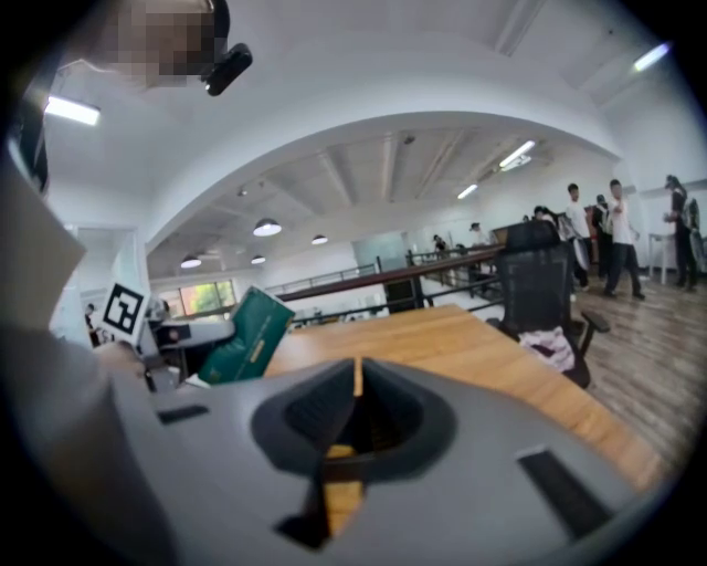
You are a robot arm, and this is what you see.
1. i need the depth for the point at <316, 169>
(Unit: inches)
140.8
2. Which is nearer in depth, the point at <244, 366> or the point at <301, 249>?
point at <244, 366>
3. Along the viewing direction, how far away is the point at <387, 125> (inches)?
39.8
4. Is the separation between the point at <439, 140> and the camera under 60 inches? Yes or no?
no
5. If you measured straight from the point at <439, 140> to the point at <301, 249> with a ruler, what would you get (inches)?
225.8
6. Assess if the point at <236, 152> is at a larger distance from the camera than the point at <453, 329>. Yes or no?
yes
7. how far the point at <236, 152> from the point at <453, 329>
(Unit: inches)
80.0
